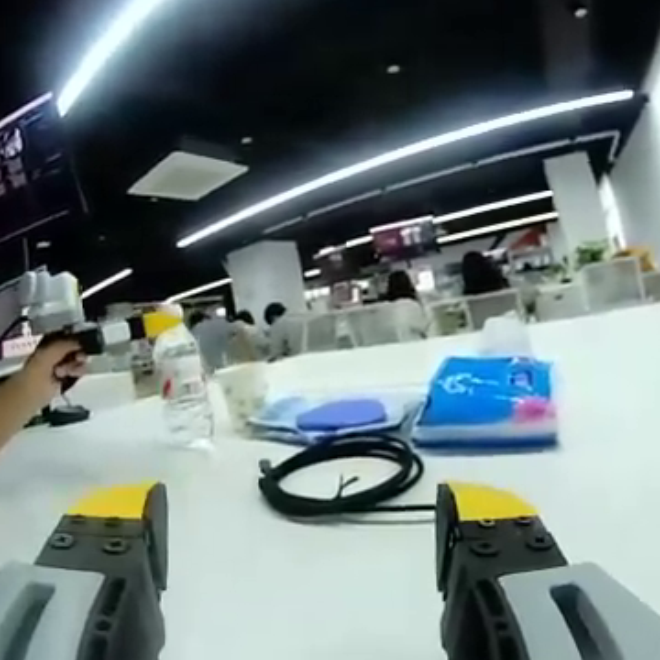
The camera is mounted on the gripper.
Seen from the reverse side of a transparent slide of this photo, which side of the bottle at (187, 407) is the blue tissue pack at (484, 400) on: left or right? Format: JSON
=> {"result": "left"}
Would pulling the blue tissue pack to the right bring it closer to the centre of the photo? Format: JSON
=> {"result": "no"}
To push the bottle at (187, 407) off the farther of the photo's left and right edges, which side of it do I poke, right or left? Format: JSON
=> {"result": "left"}
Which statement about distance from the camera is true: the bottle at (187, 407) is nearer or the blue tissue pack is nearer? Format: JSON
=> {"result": "the blue tissue pack is nearer"}
